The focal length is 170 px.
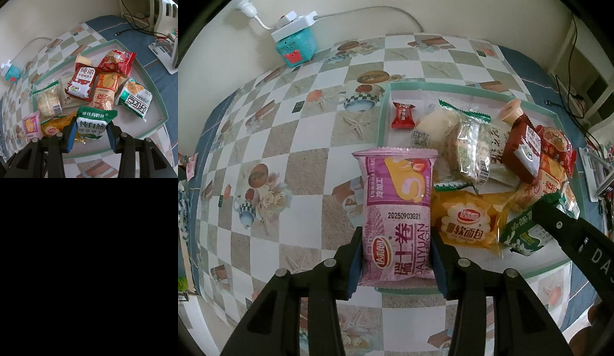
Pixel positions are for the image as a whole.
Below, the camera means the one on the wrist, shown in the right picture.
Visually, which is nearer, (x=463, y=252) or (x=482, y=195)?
(x=482, y=195)

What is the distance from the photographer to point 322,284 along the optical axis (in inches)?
2.40

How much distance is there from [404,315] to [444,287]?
10.9 cm

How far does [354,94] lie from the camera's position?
220 mm

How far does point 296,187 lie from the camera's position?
184 mm

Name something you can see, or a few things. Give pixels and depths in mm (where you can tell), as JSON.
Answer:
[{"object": "green tray", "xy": [383, 120], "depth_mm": 177}, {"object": "checkered tablecloth", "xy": [287, 154], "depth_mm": 199}, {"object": "teal box", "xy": [296, 46]}, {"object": "small red candy", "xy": [403, 115], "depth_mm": 184}, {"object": "pink roll cake packet", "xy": [397, 215], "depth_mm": 94}]

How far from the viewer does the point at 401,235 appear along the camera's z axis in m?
0.092

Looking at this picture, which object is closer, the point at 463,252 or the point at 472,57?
the point at 463,252

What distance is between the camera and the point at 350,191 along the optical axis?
0.178 metres

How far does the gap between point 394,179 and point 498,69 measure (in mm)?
342

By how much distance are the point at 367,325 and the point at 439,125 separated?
21.6cm

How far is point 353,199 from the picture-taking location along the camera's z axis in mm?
175

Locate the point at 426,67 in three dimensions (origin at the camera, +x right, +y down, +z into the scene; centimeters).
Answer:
(5.4, -20.9, 23.1)

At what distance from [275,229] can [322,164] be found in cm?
10.5

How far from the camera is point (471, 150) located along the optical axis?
4.79 inches

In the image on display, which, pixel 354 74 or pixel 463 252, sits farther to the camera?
pixel 354 74

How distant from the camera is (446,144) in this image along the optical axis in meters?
0.126

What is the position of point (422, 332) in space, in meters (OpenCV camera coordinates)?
(0.029, 0.152, 0.128)
